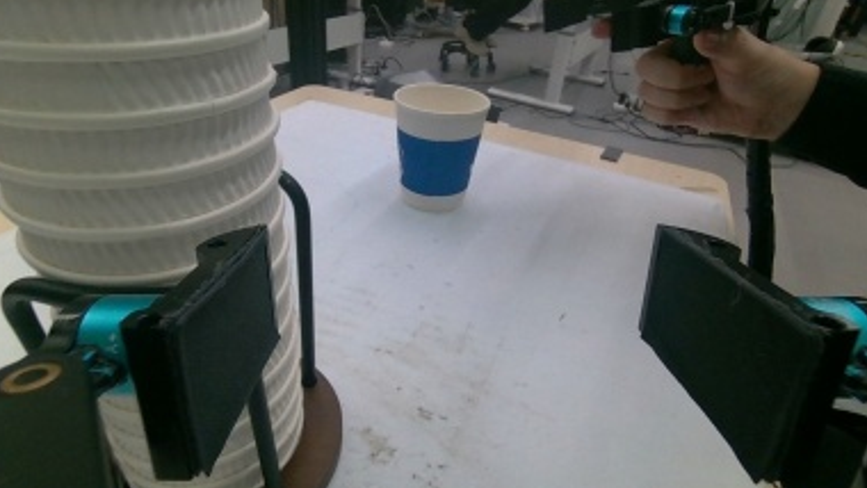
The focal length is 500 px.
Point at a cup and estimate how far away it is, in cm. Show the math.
Position in the image: (430, 183)
Endpoints: (441, 85), (441, 210)
Apparent size = 210 - 85 = 125 px
Real size ≈ 10.9 cm
Depth = focal length × real size / apparent size = 500 × 10.9 / 125 = 43.6 cm
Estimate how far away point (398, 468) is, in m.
0.232
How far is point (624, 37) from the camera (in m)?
0.296
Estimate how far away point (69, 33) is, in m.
0.099
